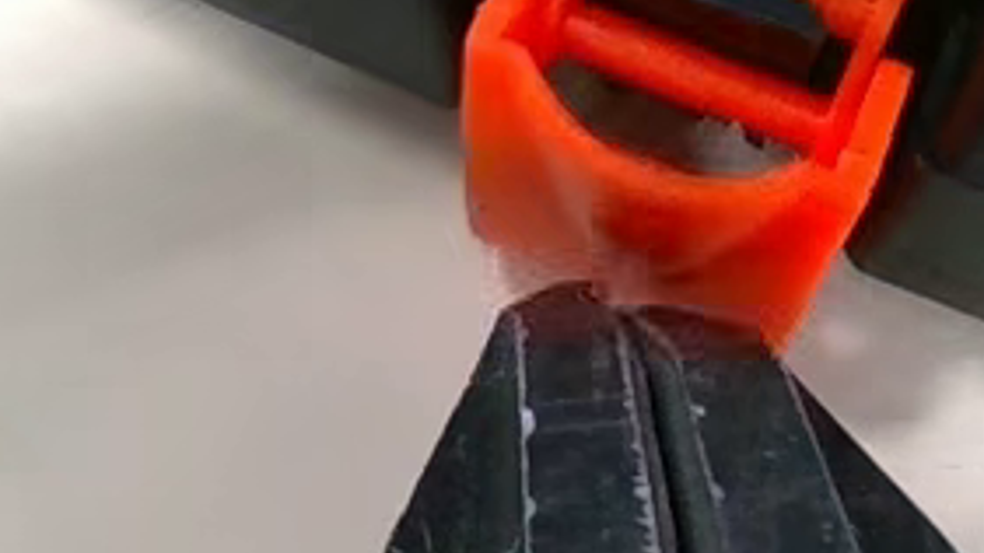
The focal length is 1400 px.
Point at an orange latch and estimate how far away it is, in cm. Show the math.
Pixel: (740, 250)
Opposite edges: (475, 28), (874, 181)
Span in the image = sqrt((874 - 475)^2 + (181 - 28)^2) = 427 px
Real span ≈ 2.6 cm
Distance = focal length * real span / span in the image = 1400 * 2.6 / 427 = 8.5 cm
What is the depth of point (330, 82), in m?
0.123
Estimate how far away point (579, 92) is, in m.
0.090
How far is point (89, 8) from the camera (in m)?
0.127
